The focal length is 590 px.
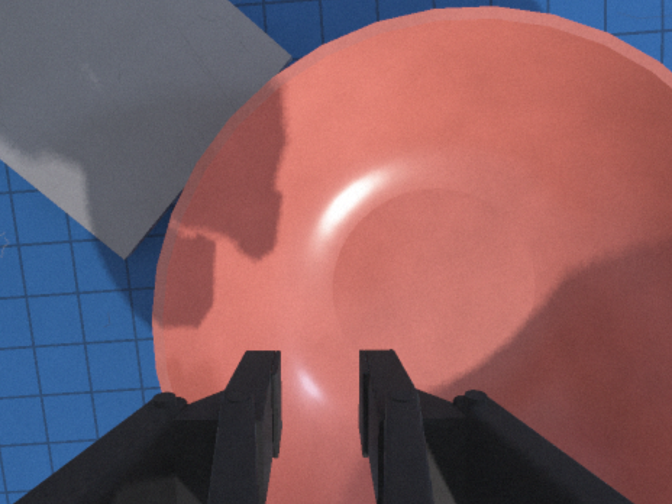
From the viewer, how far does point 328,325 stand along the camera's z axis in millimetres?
215

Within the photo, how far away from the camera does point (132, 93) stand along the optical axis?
0.645 ft

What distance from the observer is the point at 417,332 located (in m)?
0.217

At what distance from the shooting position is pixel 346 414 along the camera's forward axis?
21.5cm

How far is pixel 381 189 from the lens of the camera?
0.206m

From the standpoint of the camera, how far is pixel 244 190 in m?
0.178

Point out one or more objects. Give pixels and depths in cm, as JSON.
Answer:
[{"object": "tile", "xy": [99, 65], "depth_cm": 19.5}, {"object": "bowl", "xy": [478, 262], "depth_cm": 21.3}]

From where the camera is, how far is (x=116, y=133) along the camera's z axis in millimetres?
199

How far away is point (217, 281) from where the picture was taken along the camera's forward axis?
18.5 cm
